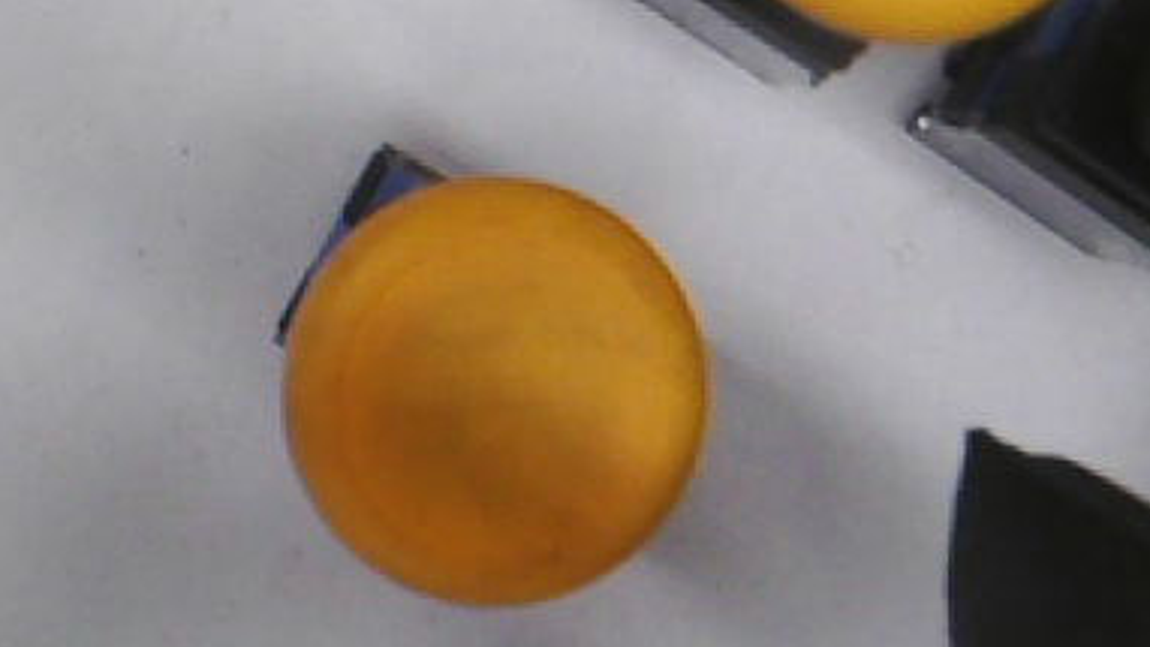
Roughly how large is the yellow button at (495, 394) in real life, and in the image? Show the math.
Real size ≈ 3.8 cm
Edges: (495, 182), (495, 603)
Apparent size = 603 - 182 = 421 px
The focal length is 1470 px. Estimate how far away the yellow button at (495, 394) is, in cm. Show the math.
Depth = focal length * real size / apparent size = 1470 * 3.8 / 421 = 13.3 cm
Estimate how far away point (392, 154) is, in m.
0.187
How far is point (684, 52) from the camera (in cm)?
20.5
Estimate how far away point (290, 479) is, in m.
0.205
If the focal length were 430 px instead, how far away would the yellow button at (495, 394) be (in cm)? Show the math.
Depth = focal length * real size / apparent size = 430 * 3.8 / 421 = 3.9 cm
